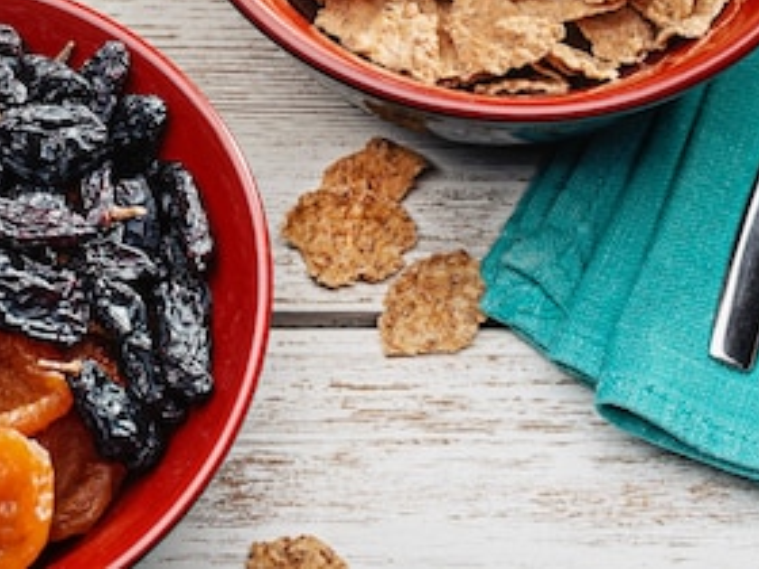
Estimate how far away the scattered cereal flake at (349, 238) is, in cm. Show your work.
Edge pixels: (281, 235), (417, 235)
Actual span ≈ 3.0 cm
Span in the image = 417 − 281 = 136 px
Focal length ≈ 3920 px
Depth = focal length × actual span ÷ span in the image = 3920 × 3.0 ÷ 136 = 86.5 cm
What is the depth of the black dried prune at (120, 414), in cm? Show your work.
Edge pixels: (75, 359), (148, 467)
Actual span ≈ 2.6 cm
Span in the image = √((148 − 75)² + (467 − 359)²) = 130 px
Depth = focal length × actual span ÷ span in the image = 3920 × 2.6 ÷ 130 = 78.4 cm
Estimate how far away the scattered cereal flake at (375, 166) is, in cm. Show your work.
Edge pixels: (319, 186), (431, 164)
Actual span ≈ 2.5 cm
Span in the image = √((431 − 319)² + (186 − 164)²) = 114 px
Depth = focal length × actual span ÷ span in the image = 3920 × 2.5 ÷ 114 = 86.0 cm
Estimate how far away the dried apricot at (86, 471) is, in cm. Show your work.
Edge pixels: (74, 414), (89, 532)
Actual span ≈ 2.4 cm
Span in the image = √((89 − 74)² + (532 − 414)²) = 119 px
Depth = focal length × actual span ÷ span in the image = 3920 × 2.4 ÷ 119 = 79.1 cm
